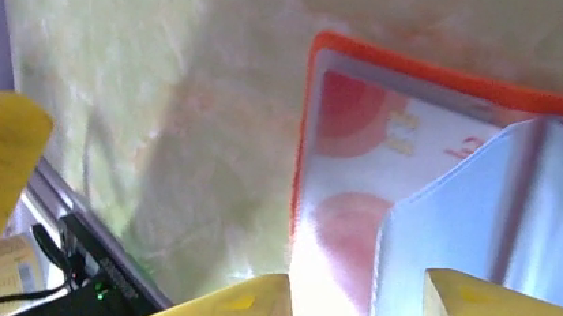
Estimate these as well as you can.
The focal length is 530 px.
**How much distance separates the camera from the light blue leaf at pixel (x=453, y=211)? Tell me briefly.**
The depth is 13.4 cm.

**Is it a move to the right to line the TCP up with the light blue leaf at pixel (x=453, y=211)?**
Yes

